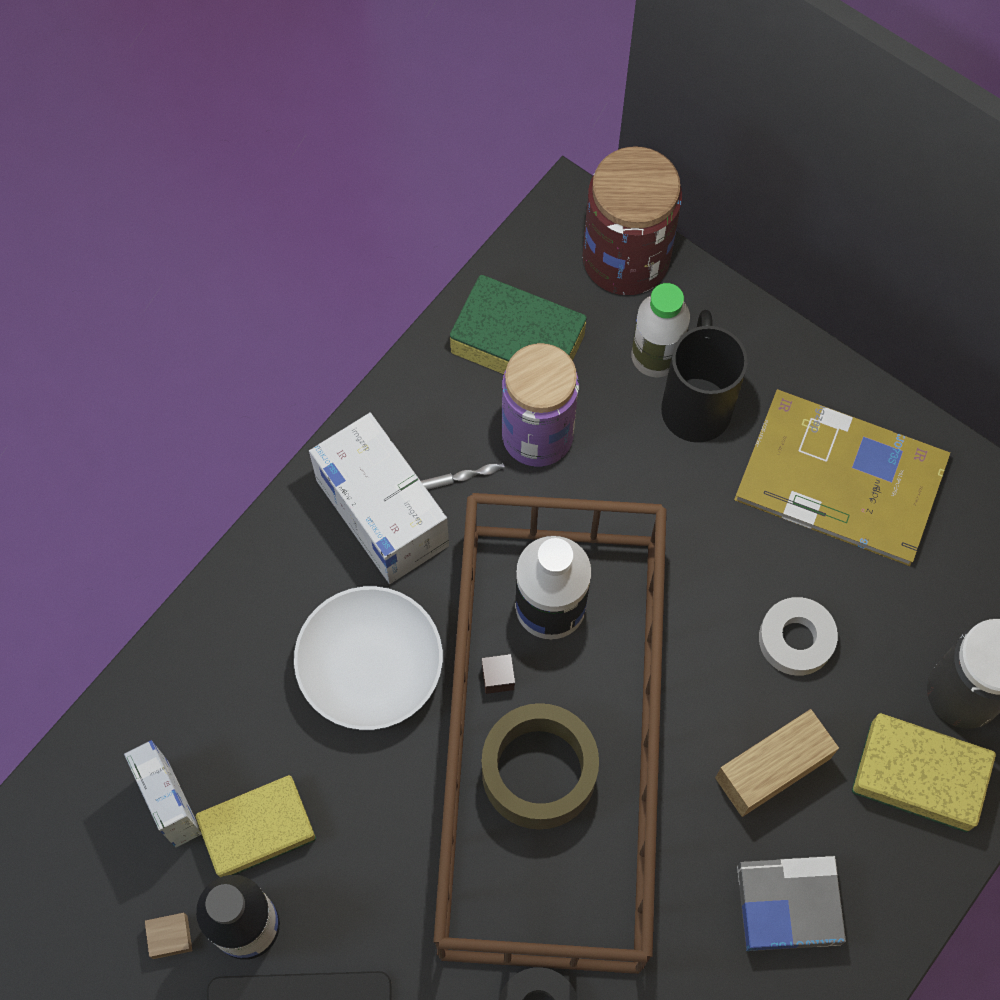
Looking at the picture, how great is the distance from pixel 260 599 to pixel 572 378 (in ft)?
1.181

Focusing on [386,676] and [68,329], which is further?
[68,329]

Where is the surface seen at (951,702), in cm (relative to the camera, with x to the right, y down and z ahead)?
(40.0, 17.9, 155.0)

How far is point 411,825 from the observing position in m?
1.564

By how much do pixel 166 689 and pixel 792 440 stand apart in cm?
63.6

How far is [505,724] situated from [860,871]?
340mm

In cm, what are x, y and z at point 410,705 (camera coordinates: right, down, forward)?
(-8.1, 18.6, 158.3)

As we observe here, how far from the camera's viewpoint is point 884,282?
72.99 inches

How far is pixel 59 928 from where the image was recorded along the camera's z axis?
1.531m

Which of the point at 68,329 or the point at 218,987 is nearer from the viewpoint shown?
the point at 218,987

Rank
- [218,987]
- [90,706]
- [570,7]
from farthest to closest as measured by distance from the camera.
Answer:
[570,7] > [90,706] > [218,987]

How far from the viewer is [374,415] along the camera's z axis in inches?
67.26

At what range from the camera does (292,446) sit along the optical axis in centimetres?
235.4

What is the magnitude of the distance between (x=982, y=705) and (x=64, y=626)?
1.231 meters

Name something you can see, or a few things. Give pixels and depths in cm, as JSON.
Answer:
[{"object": "sponge", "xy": [255, 827], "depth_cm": 153.6}, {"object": "book", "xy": [843, 477], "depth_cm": 167.2}]

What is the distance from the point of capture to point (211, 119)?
253.9 centimetres

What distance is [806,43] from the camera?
1623 millimetres

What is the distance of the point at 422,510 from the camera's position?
1.590 metres
